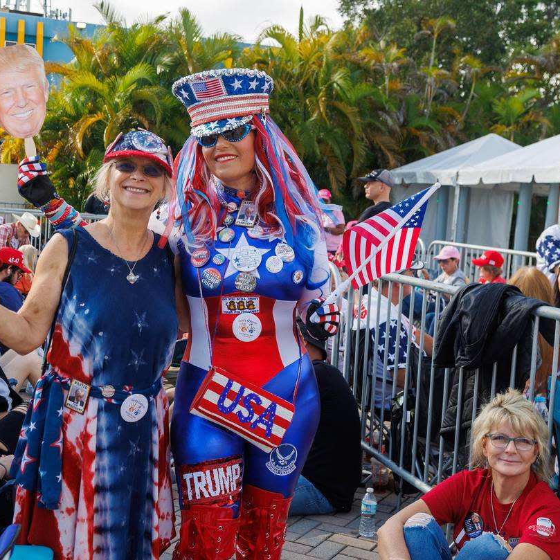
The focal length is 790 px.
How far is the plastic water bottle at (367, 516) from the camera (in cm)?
435.5
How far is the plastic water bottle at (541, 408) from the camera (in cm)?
353.1
